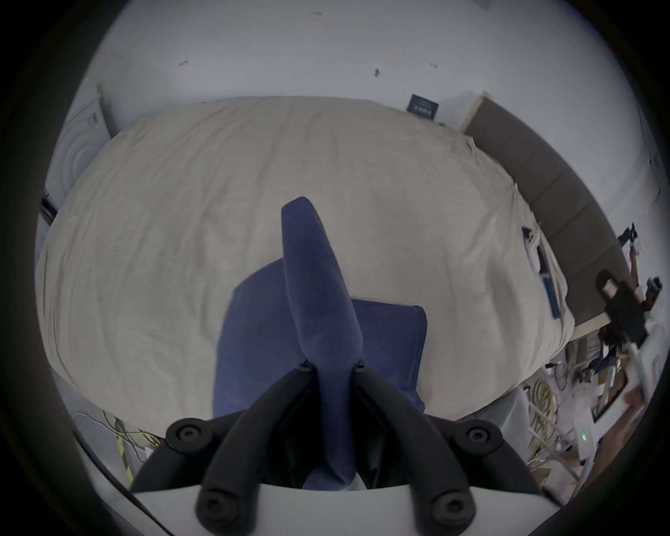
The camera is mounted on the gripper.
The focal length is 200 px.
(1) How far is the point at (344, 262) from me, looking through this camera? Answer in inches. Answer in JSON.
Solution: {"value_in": 11.4}
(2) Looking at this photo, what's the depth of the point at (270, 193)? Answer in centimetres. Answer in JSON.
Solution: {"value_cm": 32.2}
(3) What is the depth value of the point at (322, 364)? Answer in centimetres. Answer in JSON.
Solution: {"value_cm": 9.3}
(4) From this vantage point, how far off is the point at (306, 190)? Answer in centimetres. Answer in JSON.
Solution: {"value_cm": 34.0}
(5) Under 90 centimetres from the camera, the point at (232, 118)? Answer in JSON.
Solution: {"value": true}
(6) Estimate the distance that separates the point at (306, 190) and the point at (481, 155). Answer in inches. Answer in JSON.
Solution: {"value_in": 33.3}
